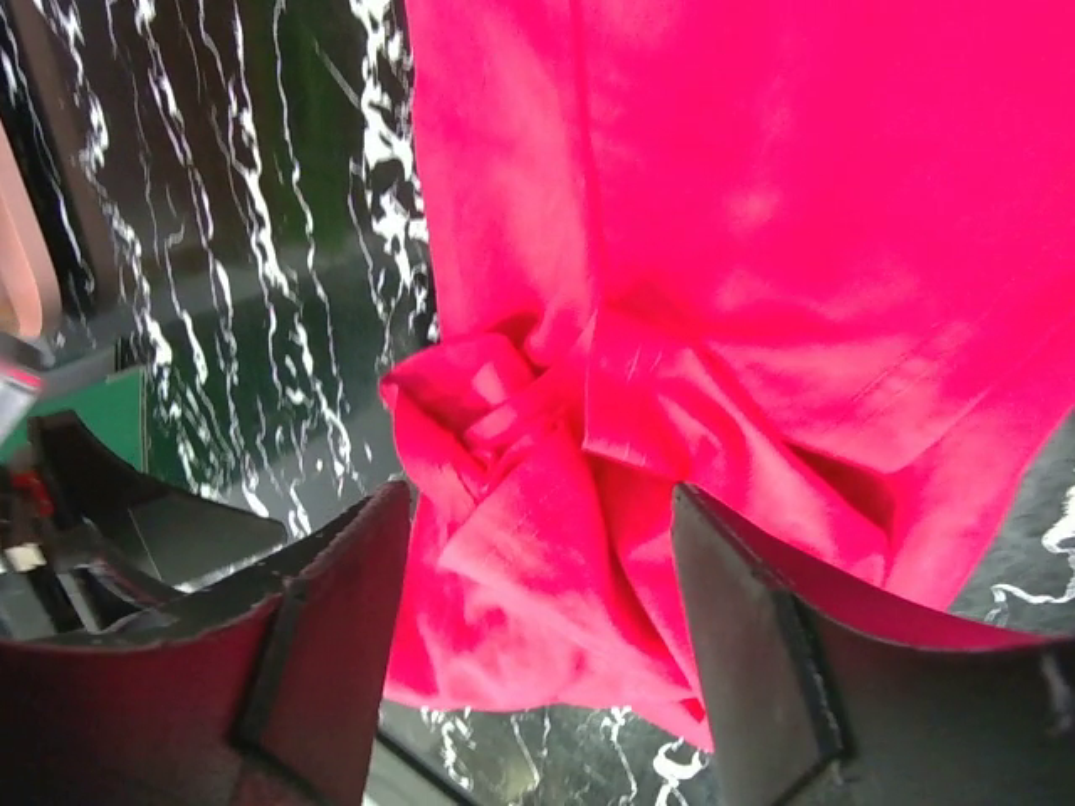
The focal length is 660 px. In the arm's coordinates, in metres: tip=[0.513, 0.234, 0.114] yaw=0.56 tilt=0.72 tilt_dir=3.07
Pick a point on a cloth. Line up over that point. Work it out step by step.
Cloth: at (751, 242)
Going straight down, the gripper lands at: (671, 386)
Error right in the picture ≈ 0.015 m
Error up in the picture ≈ 0.043 m
Picture right, in the arm's axes = (cos(yaw), sin(yaw)) = (cos(0.56), sin(0.56)) = (0.847, 0.531)
Picture up, in the arm's axes = (-sin(yaw), cos(yaw)) = (-0.531, 0.847)
Move = error right × picture right + error up × picture up = 0.015 × (0.847, 0.531) + 0.043 × (-0.531, 0.847) = (-0.010, 0.044) m
Target = tip + move = (0.513, 0.234) + (-0.010, 0.044) = (0.503, 0.278) m
Distance to move = √((-0.010)² + 0.044²) = 0.045 m
Already lined up (within 0.02 m)? 0.045 ≥ 0.02, so no
